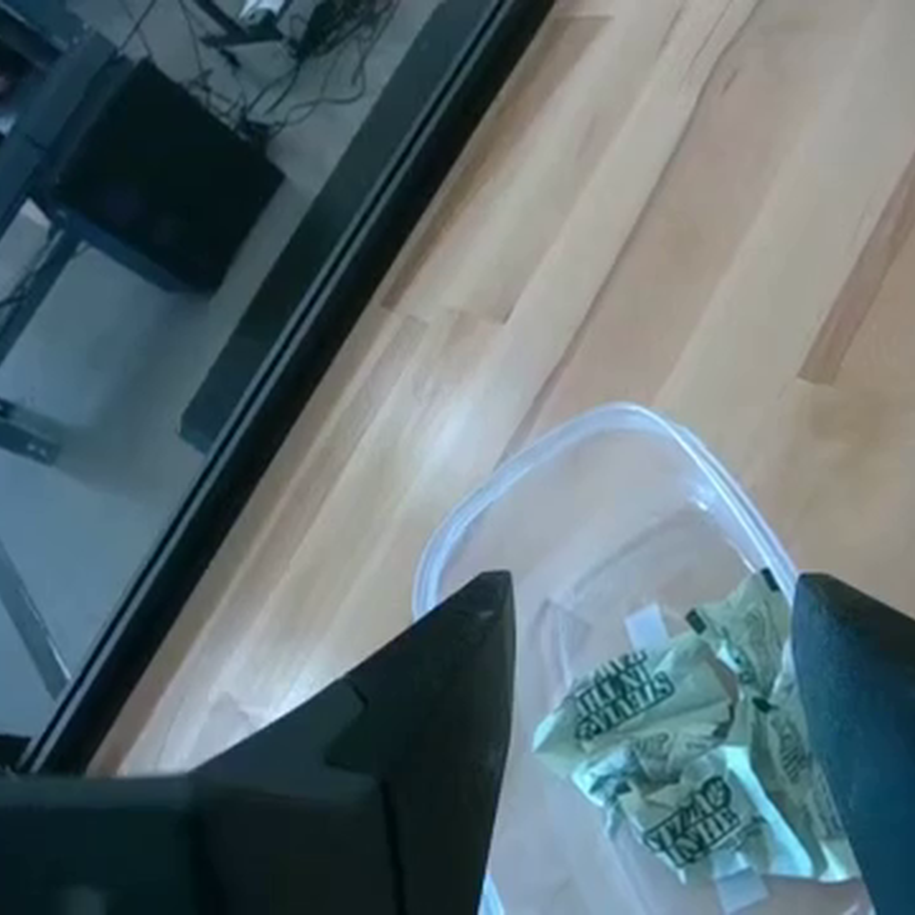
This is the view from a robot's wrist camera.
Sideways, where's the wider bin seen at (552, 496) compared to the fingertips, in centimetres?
left by 2.1 cm
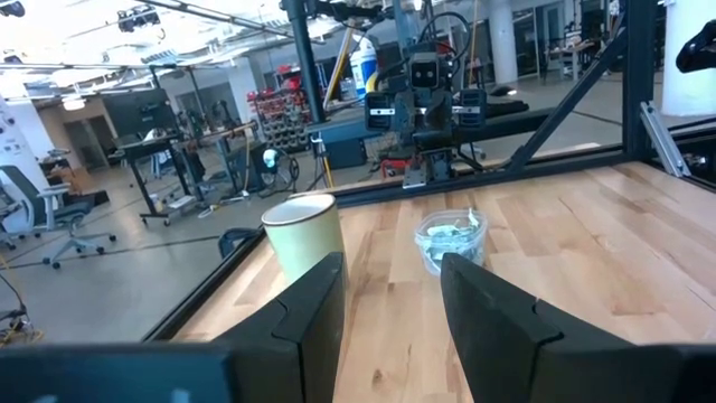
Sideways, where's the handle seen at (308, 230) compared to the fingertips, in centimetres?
left by 6.9 cm
